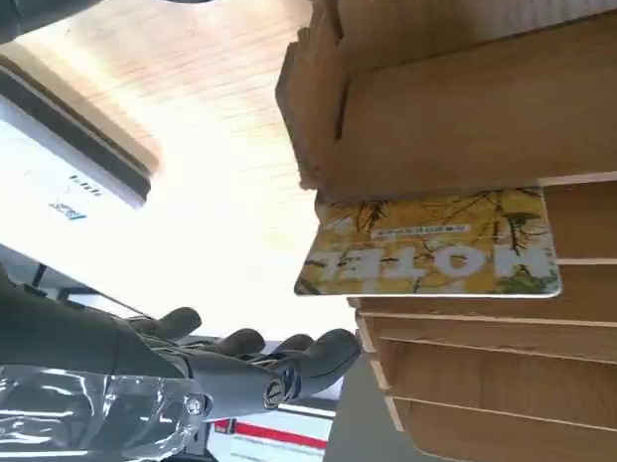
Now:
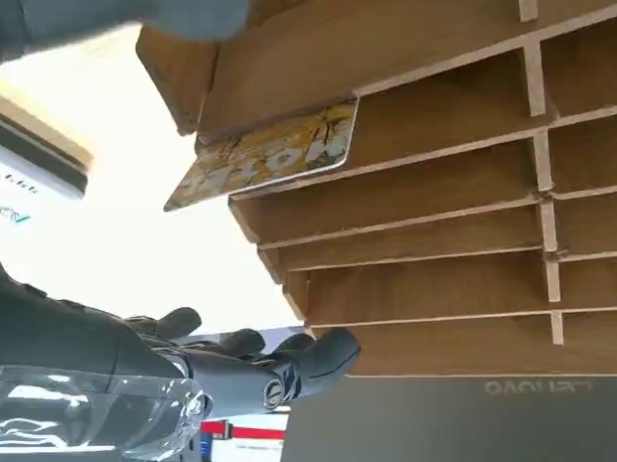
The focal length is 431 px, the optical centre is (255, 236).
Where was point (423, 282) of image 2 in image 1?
[535, 373]
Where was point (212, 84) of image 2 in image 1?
[338, 130]
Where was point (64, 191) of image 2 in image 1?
[125, 196]
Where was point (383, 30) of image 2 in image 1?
[580, 105]
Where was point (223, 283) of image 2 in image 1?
[261, 295]
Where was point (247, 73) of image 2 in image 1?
[388, 125]
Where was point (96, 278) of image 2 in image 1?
[134, 273]
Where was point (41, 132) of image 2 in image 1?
[111, 133]
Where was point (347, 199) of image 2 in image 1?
hidden
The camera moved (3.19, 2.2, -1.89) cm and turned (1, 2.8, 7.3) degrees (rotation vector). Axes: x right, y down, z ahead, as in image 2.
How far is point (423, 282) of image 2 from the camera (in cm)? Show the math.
Same point in image 1: (535, 373)
Lens distortion: small
Without the rotation = (535, 373) rotated by (-1, -2.8, -7.3) degrees = (522, 342)
Parallax in x = 522 - 423 = 99 px
Pixels from centre = 522 - 255 = 267 px
Depth = (focal length × move right - pixels from centre × move ahead) / parallax = (431 × 3.19 - 267 × (-1.89)) / 99 = (1374.89 - (-504.63)) / 99 = 1879.52 / 99 = 19.0 cm
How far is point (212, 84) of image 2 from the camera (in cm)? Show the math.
Same point in image 1: (338, 130)
Lens distortion: small
Without the rotation = (338, 130) rotated by (-1, -2.8, -7.3) degrees = (303, 130)
Parallax in x = 303 - 212 = 91 px
Pixels from centre = 303 - 255 = 48 px
Depth = (focal length × move right - pixels from centre × move ahead) / parallax = (431 × 3.19 - 48 × (-1.89)) / 91 = (1374.89 - (-90.72)) / 91 = 1465.61 / 91 = 16.1 cm
